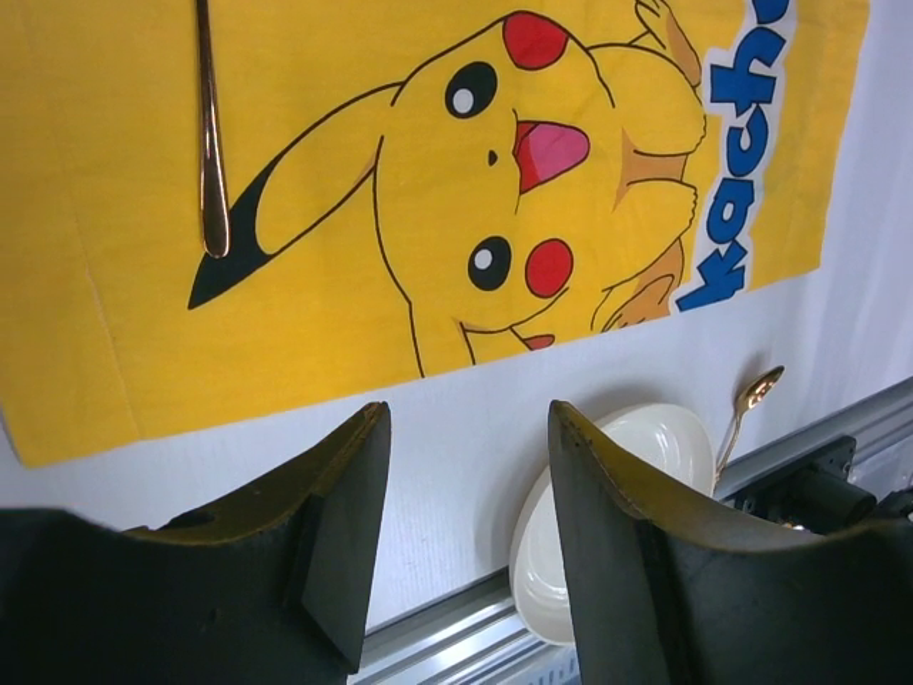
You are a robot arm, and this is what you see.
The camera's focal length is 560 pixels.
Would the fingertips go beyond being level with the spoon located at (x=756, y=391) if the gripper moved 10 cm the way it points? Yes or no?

No

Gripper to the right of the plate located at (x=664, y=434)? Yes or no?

No

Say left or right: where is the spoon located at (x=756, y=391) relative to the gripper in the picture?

Right

